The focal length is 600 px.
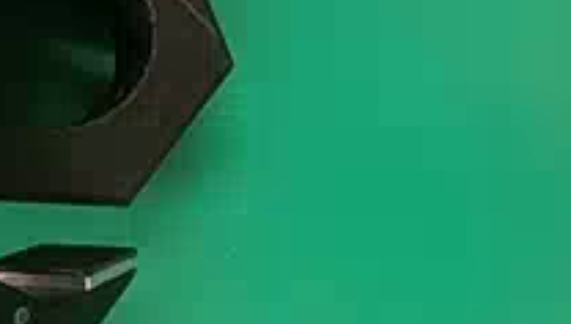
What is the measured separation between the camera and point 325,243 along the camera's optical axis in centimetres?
25.2

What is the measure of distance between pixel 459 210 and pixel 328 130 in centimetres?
8.3

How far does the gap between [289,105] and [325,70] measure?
23 millimetres

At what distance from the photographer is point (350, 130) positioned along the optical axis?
256 millimetres

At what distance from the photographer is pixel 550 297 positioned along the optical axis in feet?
1.030

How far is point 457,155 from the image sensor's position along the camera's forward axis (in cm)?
28.3

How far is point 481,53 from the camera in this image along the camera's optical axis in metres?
0.289

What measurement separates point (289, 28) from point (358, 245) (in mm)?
97

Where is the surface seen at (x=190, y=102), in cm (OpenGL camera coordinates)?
(-2.6, 1.7, -17.4)

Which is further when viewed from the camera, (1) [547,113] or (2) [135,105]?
(1) [547,113]

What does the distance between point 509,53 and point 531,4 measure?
3.4 cm

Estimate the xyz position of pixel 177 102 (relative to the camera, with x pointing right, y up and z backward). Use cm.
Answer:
(-2.9, 1.7, -17.2)

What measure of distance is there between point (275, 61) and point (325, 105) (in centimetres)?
2.8

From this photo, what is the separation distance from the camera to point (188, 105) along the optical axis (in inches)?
6.83

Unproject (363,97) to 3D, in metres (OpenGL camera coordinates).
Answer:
(0.035, 0.028, -0.259)

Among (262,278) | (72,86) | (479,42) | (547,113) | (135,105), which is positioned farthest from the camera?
(547,113)

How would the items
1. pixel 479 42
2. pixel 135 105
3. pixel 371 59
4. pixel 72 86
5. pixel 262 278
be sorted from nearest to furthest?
1. pixel 135 105
2. pixel 72 86
3. pixel 262 278
4. pixel 371 59
5. pixel 479 42

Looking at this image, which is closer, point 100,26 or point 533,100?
point 100,26

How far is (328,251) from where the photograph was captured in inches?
9.95

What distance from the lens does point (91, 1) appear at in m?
0.203

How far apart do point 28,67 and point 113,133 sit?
0.169 feet

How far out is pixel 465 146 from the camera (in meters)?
0.285

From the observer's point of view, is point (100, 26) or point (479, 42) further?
point (479, 42)
